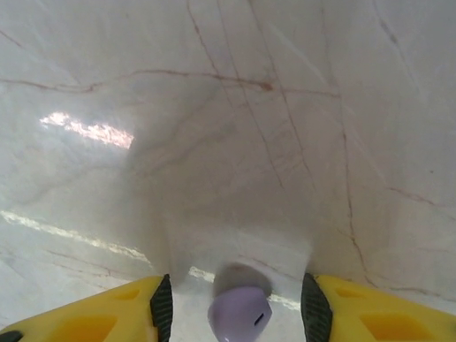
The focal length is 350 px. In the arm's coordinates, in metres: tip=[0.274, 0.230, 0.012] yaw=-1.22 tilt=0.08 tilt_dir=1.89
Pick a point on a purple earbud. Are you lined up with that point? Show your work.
Purple earbud: pixel (239, 312)
Spot straight below the gripper: (236, 293)
Offset right in the image ≈ 0.001 m
Offset up in the image ≈ -0.001 m
Image right, in the arm's axes = (cos(yaw), sin(yaw)) = (cos(-1.22), sin(-1.22)) = (0.344, -0.939)
Image up, in the arm's axes = (-sin(yaw), cos(yaw)) = (0.939, 0.344)
Move = offset right × image right + offset up × image up = 0.001 × (0.344, -0.939) + (-0.001) × (0.939, 0.344) = (-0.001, -0.001) m
New position = tip + move = (0.274, 0.230) + (-0.001, -0.001) = (0.273, 0.229) m
Length of the move = √((-0.001)² + (-0.001)²) = 0.001 m
Lined up (within 0.02 m)? 0.001 < 0.02, so yes
